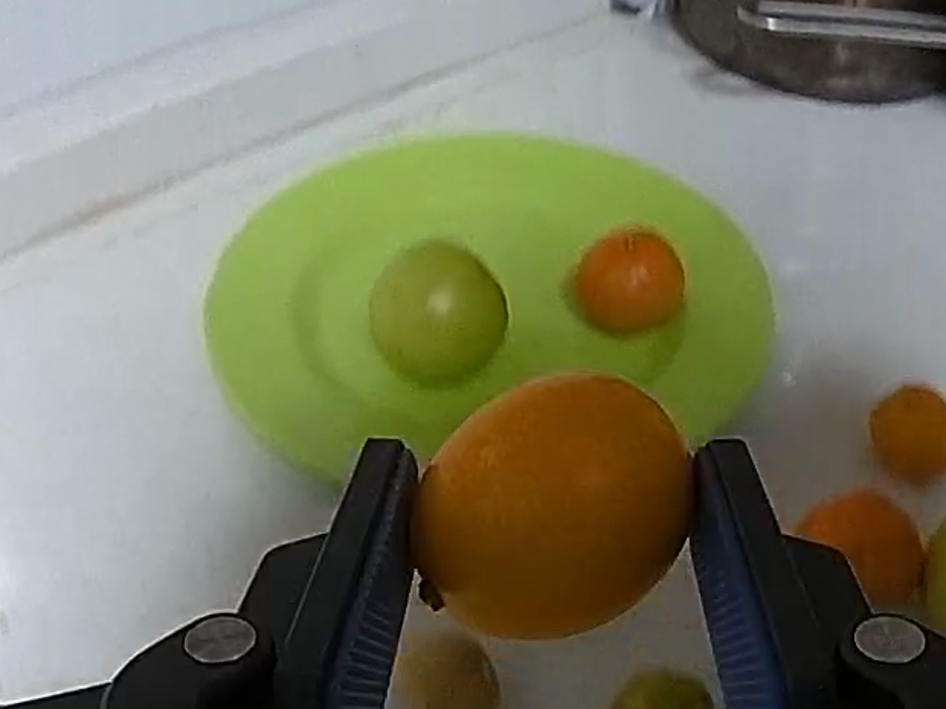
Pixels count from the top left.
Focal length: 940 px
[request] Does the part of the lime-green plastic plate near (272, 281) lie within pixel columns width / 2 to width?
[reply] no
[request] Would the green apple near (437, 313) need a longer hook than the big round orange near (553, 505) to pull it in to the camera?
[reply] yes
